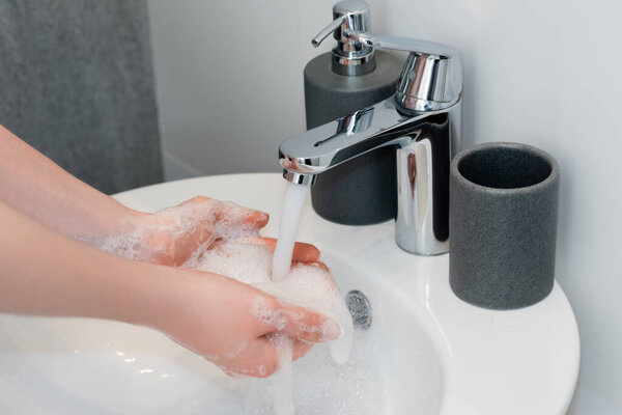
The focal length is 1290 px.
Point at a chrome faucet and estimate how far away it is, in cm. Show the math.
Position in the image: (399, 130)
Edges: (397, 244), (410, 38)
Size in pixels = sqrt((410 - 397)**2 + (244 - 38)**2) = 206 px
True size ~ 14.5 cm
Distance = focal length * true size / size in pixels = 1290 * 14.5 / 206 = 90.8 cm
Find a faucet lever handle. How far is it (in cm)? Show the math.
Position in the image: (421, 71)
Edges: (345, 29), (458, 98)
Size in pixels = sqrt((458 - 345)**2 + (98 - 29)**2) = 132 px
True size ~ 9.2 cm
Distance = focal length * true size / size in pixels = 1290 * 9.2 / 132 = 89.9 cm
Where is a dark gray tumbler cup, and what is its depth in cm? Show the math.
Position in the image: (503, 225)
Edges: (499, 308), (505, 144)
Size in pixels = sqrt((505 - 499)**2 + (308 - 144)**2) = 164 px
True size ~ 11.3 cm
Distance = focal length * true size / size in pixels = 1290 * 11.3 / 164 = 88.9 cm
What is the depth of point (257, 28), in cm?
119.8
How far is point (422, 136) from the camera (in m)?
0.923
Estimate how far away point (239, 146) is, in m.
1.313
